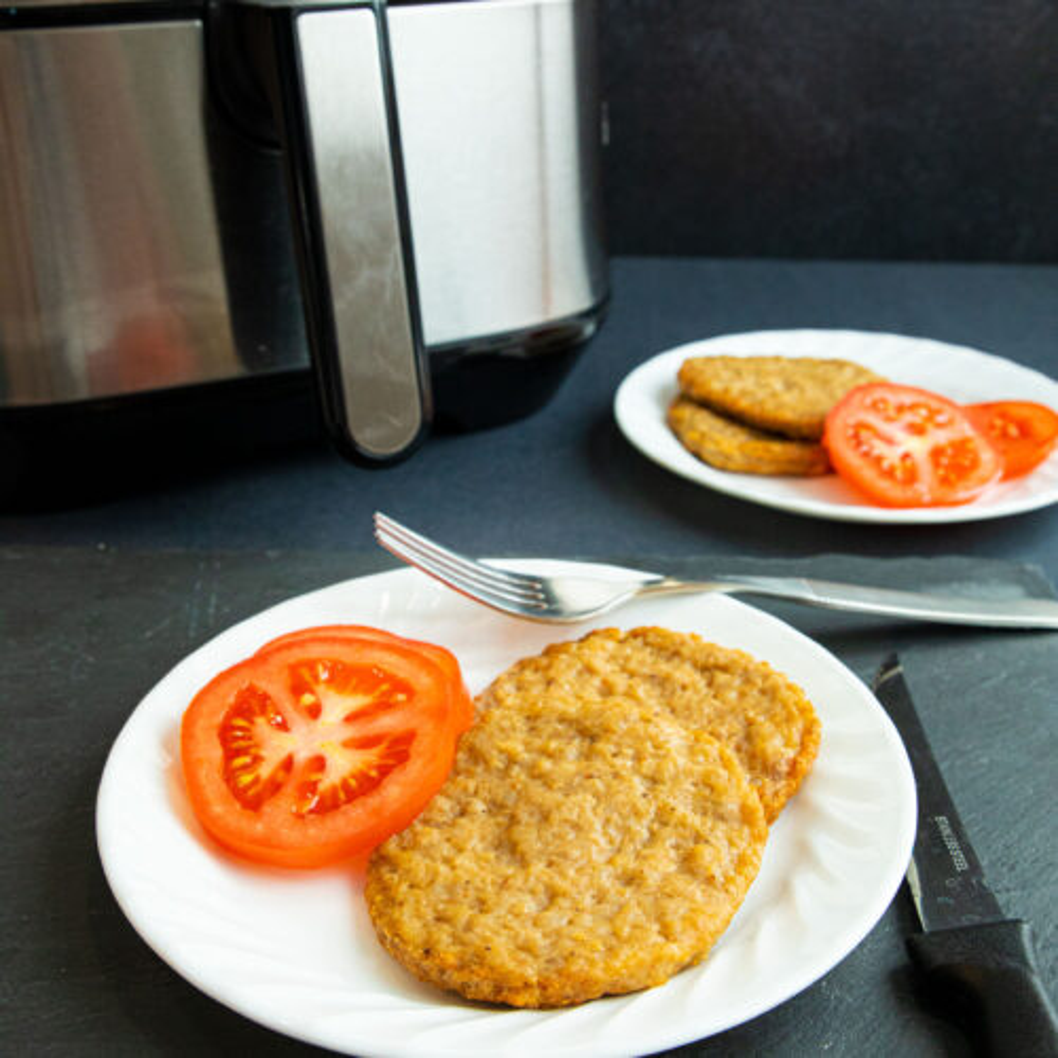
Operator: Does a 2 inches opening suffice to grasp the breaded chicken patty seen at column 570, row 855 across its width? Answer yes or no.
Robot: no
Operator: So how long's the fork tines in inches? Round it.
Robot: 2
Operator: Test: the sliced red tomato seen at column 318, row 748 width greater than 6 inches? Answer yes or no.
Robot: no
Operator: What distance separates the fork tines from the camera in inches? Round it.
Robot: 20
